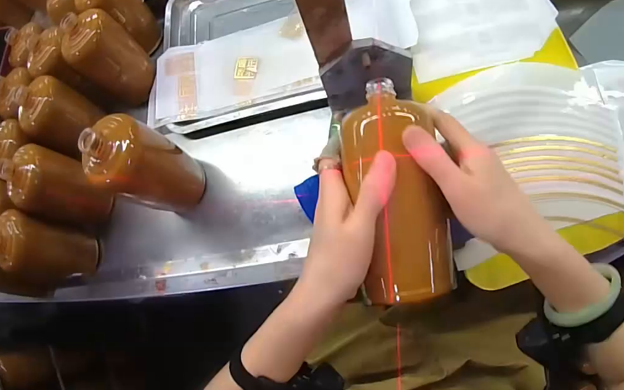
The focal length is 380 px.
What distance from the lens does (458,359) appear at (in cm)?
38.5

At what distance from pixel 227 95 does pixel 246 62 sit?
54 mm

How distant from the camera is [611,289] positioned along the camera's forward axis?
0.764 feet

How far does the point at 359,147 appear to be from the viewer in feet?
1.02

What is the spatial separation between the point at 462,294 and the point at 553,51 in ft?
1.18

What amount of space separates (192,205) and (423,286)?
0.32 metres

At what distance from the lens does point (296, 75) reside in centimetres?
48.7

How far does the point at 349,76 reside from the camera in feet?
1.30

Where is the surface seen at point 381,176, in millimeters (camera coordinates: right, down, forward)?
(51, -13, 275)

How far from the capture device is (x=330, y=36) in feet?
1.07

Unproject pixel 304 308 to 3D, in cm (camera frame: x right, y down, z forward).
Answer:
(-0.7, 8.8, 28.7)

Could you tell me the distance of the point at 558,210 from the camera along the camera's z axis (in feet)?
1.23

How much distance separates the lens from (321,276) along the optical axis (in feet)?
0.93

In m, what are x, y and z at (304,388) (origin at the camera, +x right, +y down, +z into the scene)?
(-0.013, 0.183, 0.327)

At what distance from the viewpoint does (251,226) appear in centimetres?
46.3
